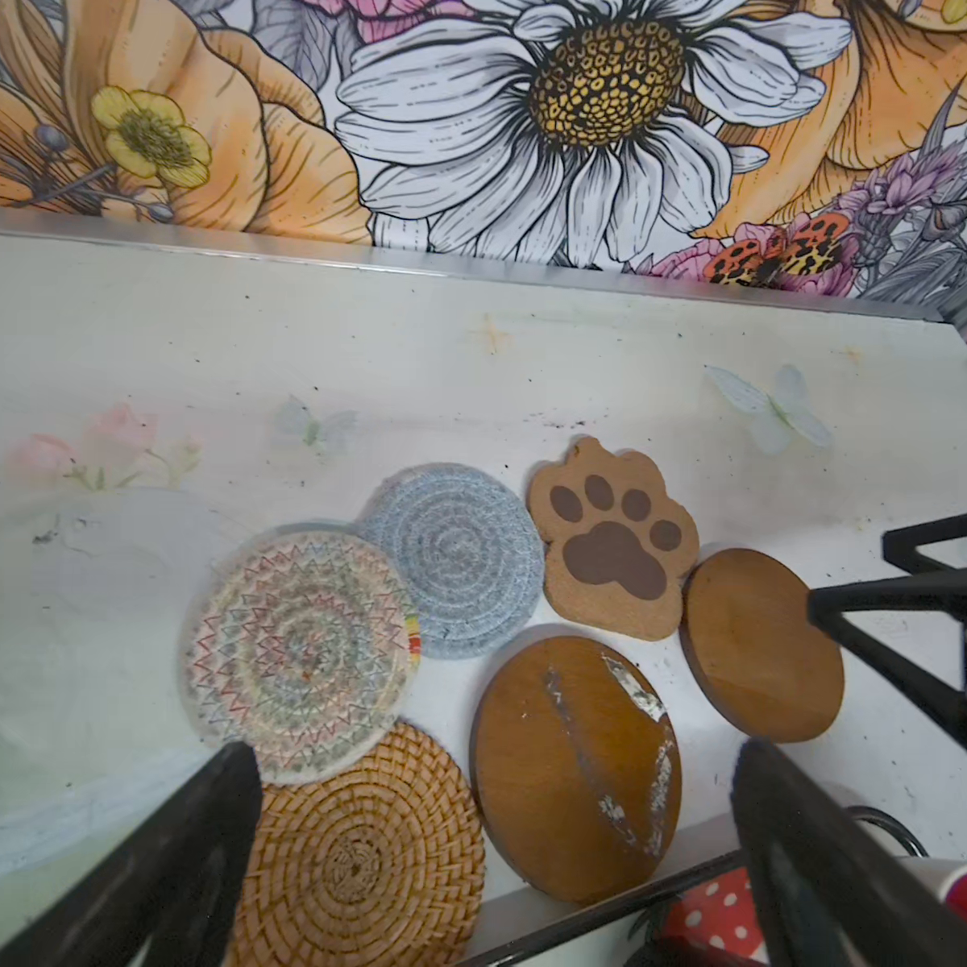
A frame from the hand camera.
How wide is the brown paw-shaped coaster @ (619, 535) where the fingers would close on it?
11.3 centimeters
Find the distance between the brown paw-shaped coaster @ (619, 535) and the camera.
34.4 centimeters
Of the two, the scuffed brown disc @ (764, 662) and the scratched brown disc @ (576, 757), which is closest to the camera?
the scratched brown disc
